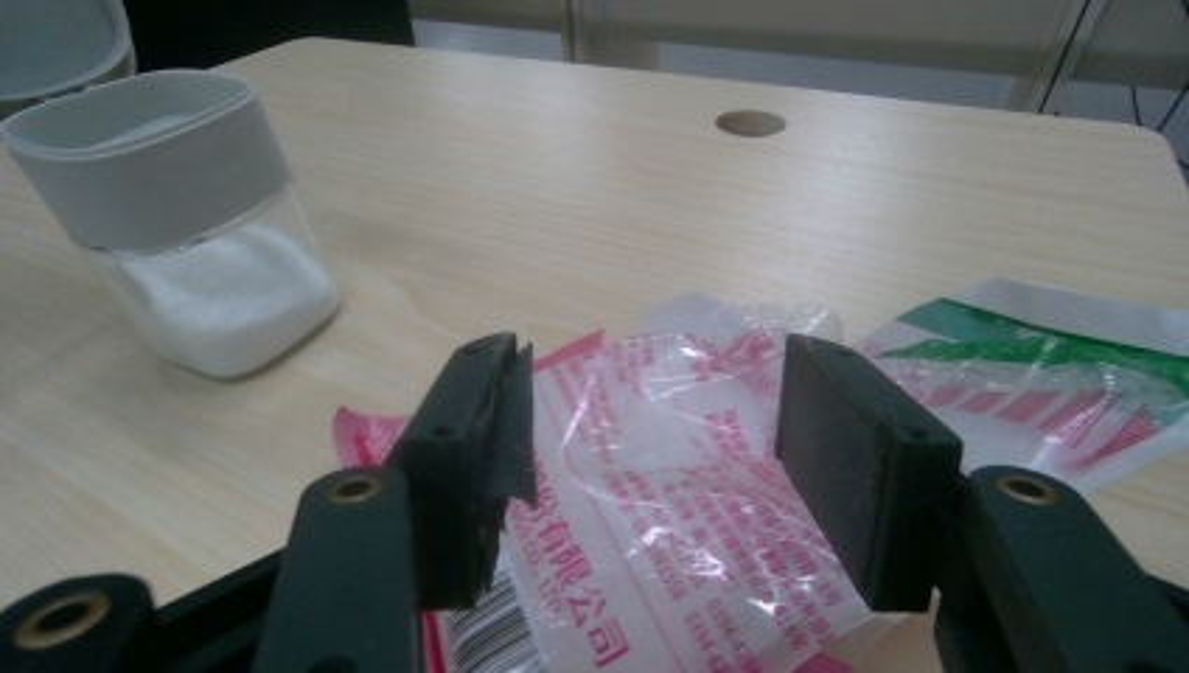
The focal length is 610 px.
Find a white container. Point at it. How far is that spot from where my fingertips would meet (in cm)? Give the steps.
Where the fingertips would meet: at (641, 372), depth ≈ 11.2 cm
White container: at (150, 161), depth ≈ 19.9 cm
Ahead = object depth − fingertip depth = 19.9 − 11.2 = 8.7 cm
Right of the fingertips ≈ -15.4 cm
Down from the fingertips ≈ -6.4 cm
Distance = √(ahead² + right² + down²) = √(8.7² + (-15.4)² + (-6.4)²) = 18.8 cm
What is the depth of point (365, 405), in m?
0.244
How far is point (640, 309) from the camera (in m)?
0.280
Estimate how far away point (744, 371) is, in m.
0.185
